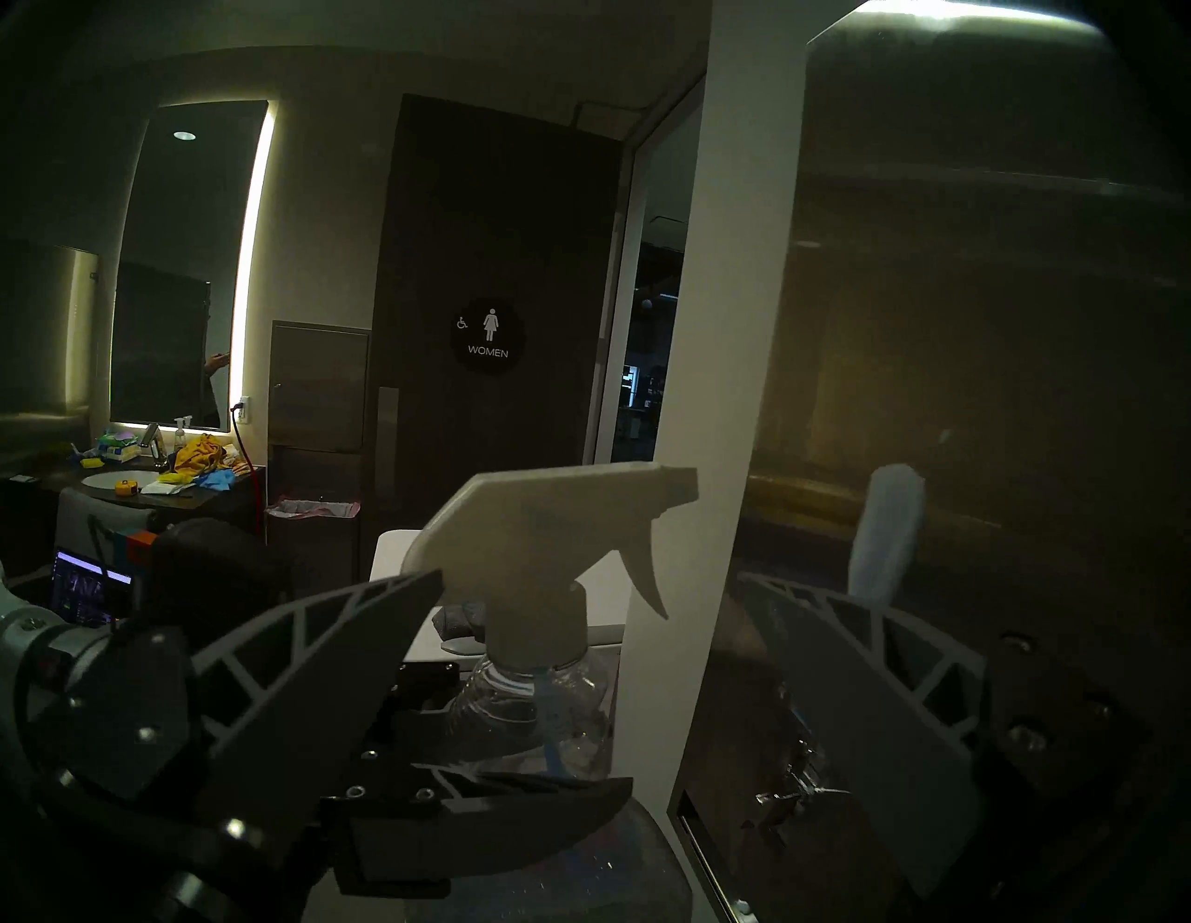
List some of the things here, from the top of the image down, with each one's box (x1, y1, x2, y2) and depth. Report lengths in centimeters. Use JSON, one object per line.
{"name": "dark door", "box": [362, 95, 620, 565], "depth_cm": 170.6}
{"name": "lighted wall mirror", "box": [110, 100, 272, 431], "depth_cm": 176.4}
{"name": "women restroom sign", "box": [451, 298, 525, 375], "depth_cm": 178.1}
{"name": "yellow cloth", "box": [159, 434, 224, 484], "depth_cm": 151.9}
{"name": "blue cloth", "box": [194, 469, 236, 491], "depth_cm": 149.3}

